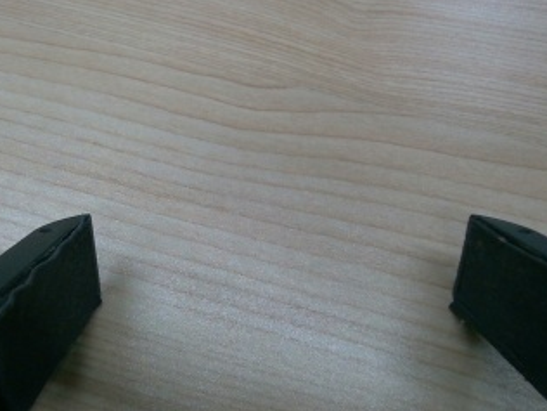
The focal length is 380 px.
### What distance separates the spot at (137, 65) from the camera? A rough figure will do. Answer in a sentence.
In camera coordinates, the spot at (137, 65) has a depth of 129 millimetres.

### what is distance of the spot at (321, 89) to the camera
A rough figure will do. Answer in a sentence.
From the viewpoint of this photo, the spot at (321, 89) is 128 millimetres away.

### what is distance of the spot at (485, 78) to the camera
A rough figure will do. Answer in a sentence.
The camera sees the spot at (485, 78) at a depth of 134 millimetres.

### Now determine: the spot at (352, 71) or the spot at (508, 382), which is farther from the camera? Answer in a sentence.
Of the spot at (352, 71) and the spot at (508, 382), the one farther from the camera is the spot at (352, 71).

### From this vantage point, how far off is the spot at (495, 28)? A rough figure will do. Answer in a sentence.
The image puts the spot at (495, 28) at a depth of 147 millimetres.

### Give me the range from the camera to the spot at (38, 21). A rough figure will do. Answer in a sentence.
From the lens, the spot at (38, 21) is about 137 millimetres away.

### Next, the distance between the spot at (495, 28) and the spot at (508, 382). A rough figure will do. Answer in a sentence.
Measured point to point, the spot at (495, 28) and the spot at (508, 382) are 124 millimetres apart.

